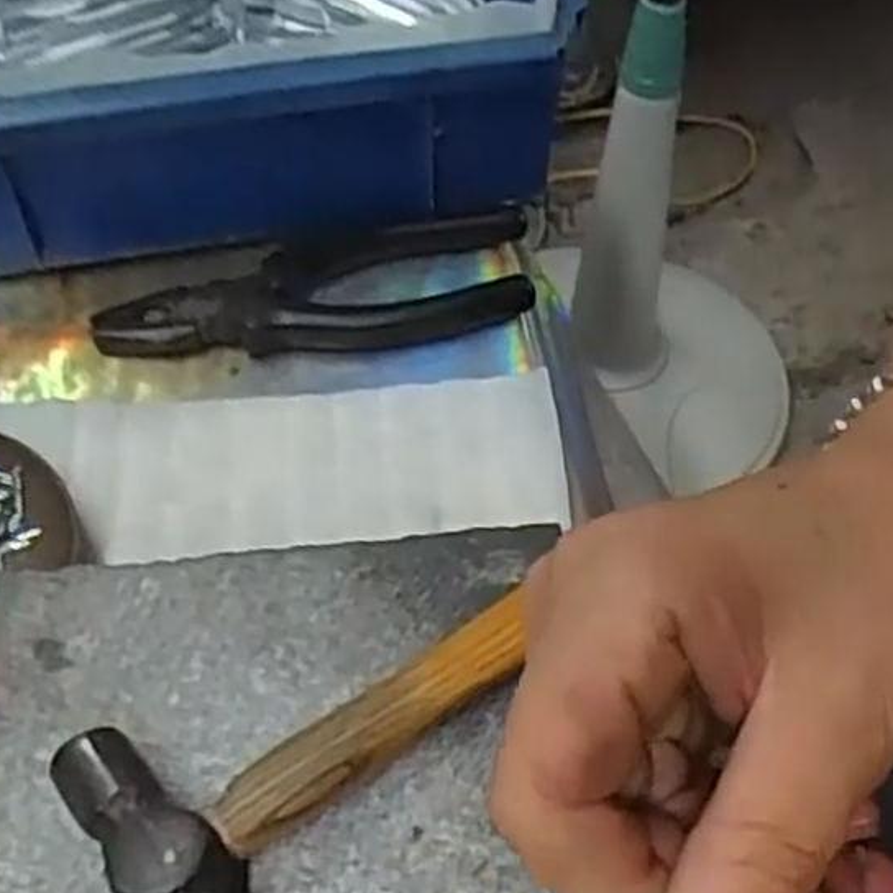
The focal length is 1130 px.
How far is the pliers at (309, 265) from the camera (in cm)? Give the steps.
Opposite edges: (94, 344), (530, 279)
Actual size across the view ≈ 16.7 cm
Size in pixels = sqrt((530 - 94)^2 + (344 - 279)^2) = 441 px
Distance from the camera = focal length * actual size / size in pixels = 1130 * 16.7 / 441 = 42.8 cm
